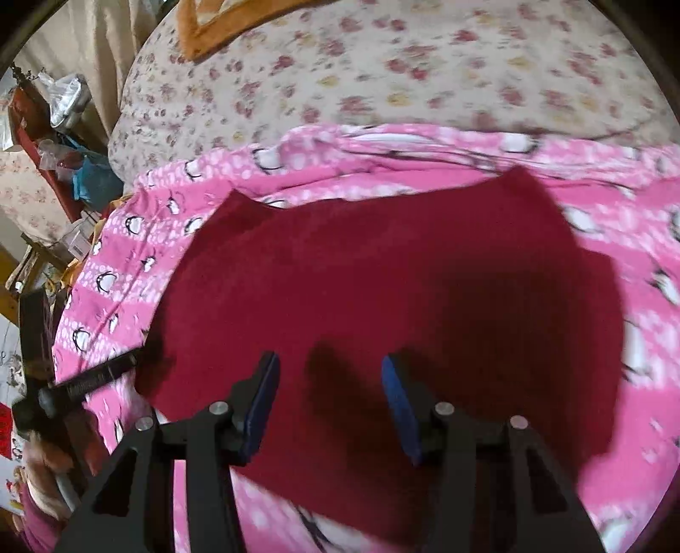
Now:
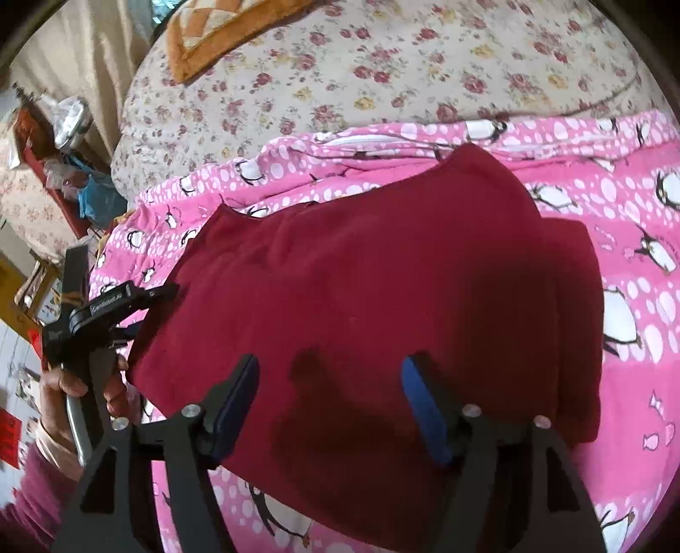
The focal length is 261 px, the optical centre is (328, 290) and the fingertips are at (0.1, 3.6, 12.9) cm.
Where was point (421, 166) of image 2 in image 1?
[455, 173]
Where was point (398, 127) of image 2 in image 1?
[434, 130]
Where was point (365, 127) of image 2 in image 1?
[400, 126]
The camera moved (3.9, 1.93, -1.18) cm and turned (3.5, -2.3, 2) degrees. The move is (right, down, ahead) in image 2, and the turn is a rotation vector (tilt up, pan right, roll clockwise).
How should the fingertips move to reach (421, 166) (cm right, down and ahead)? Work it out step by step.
Match in image 1: (455, 173)
Lens distortion: too large to triangulate
Estimated depth ≈ 25.3 cm
Right of the camera ≈ 10.4 cm
Down from the camera ≈ -13.9 cm
From the fingertips = (right, down, depth) - fingertips = (10.4, -13.9, 25.3) - (0.1, 3.6, 12.9) = (10.3, -17.5, 12.4) cm
Between the fingers? no
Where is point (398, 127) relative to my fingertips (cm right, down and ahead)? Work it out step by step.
Match in image 1: (434, 130)
Lens distortion: too large to triangulate
Estimated depth ≈ 24.3 cm
Right of the camera ≈ 7.8 cm
Down from the camera ≈ -18.2 cm
From the fingertips = (right, down, depth) - fingertips = (7.8, -18.2, 24.3) - (0.1, 3.6, 12.9) = (7.7, -21.8, 11.4) cm
Between the fingers? no
